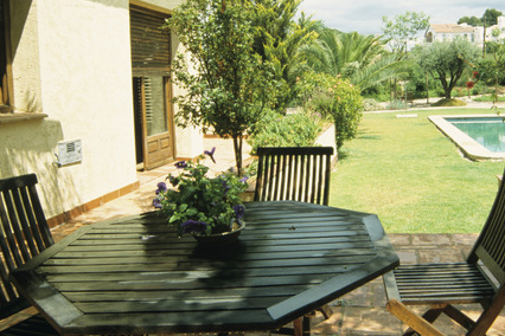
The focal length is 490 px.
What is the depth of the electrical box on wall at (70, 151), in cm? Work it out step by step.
Edges: (69, 140), (69, 165)
Real size ≈ 28.5 cm
Apparent size = 165 − 140 = 25 px
Distance = focal length × real size ÷ apparent size = 490 × 28.5 ÷ 25 = 558.6 cm
